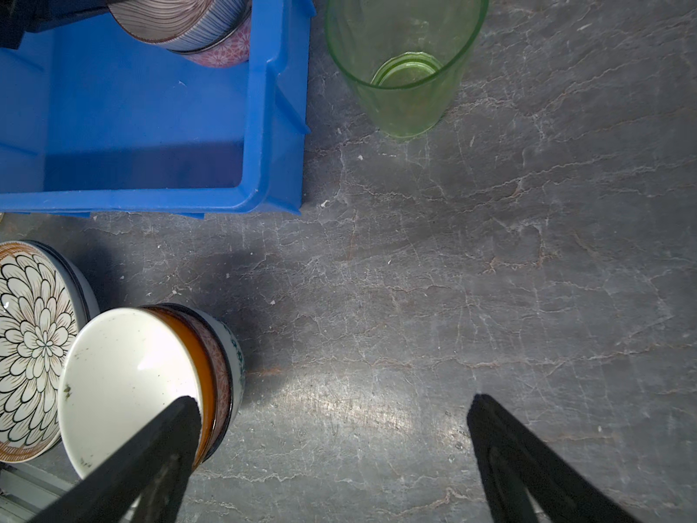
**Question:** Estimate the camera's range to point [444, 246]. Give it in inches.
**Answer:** approximately 9in

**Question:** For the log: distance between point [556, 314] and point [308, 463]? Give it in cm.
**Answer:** approximately 22cm

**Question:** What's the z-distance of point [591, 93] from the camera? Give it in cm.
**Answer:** approximately 21cm

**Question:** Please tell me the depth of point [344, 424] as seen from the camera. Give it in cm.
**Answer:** approximately 25cm

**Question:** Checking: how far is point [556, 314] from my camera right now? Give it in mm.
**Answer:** approximately 212mm

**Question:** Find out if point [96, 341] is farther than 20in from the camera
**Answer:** no

